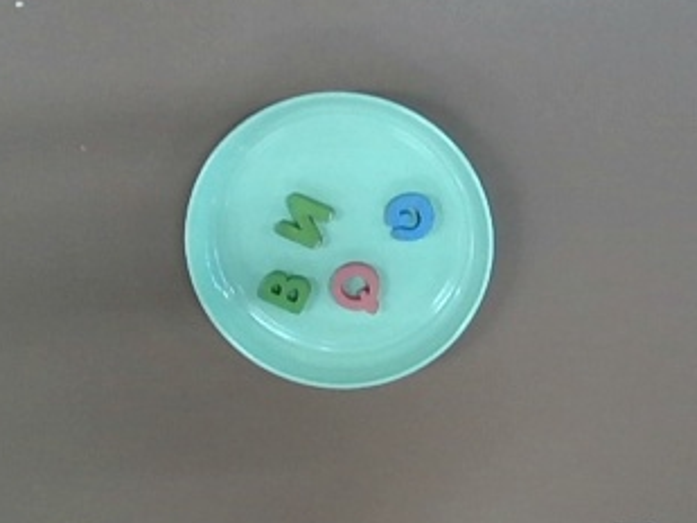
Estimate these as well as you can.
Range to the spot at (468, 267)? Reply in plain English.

Along the camera's viewing axis, the spot at (468, 267) is 0.573 m out.

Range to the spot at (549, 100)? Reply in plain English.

Along the camera's viewing axis, the spot at (549, 100) is 0.549 m out.

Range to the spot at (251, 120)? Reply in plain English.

Along the camera's viewing axis, the spot at (251, 120) is 0.543 m out.

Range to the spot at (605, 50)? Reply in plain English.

Along the camera's viewing axis, the spot at (605, 50) is 0.536 m out.

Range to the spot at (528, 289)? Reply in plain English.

Along the camera's viewing axis, the spot at (528, 289) is 0.588 m out.

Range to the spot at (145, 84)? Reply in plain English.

Along the camera's viewing axis, the spot at (145, 84) is 0.569 m out.

